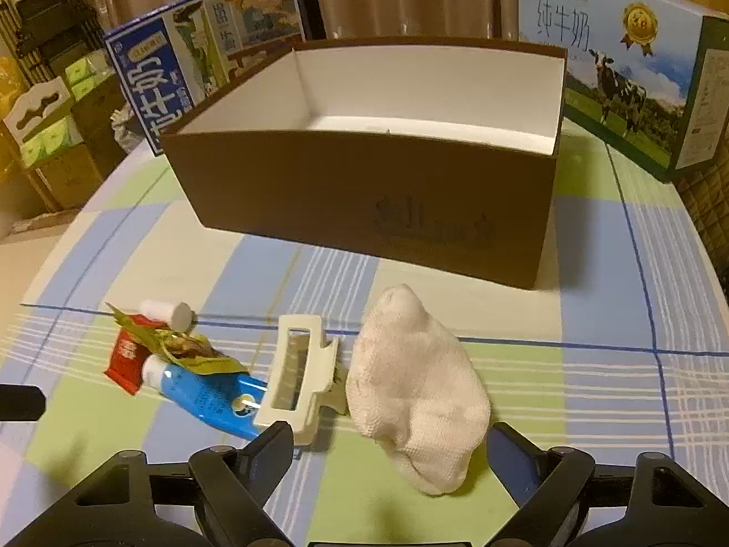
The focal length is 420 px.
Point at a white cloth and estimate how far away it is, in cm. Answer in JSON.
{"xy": [416, 395], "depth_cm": 21.2}
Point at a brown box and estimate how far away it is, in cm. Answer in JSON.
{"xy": [410, 150], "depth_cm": 24.2}
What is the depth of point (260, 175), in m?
0.311
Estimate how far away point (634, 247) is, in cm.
32.0
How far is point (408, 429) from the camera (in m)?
0.204
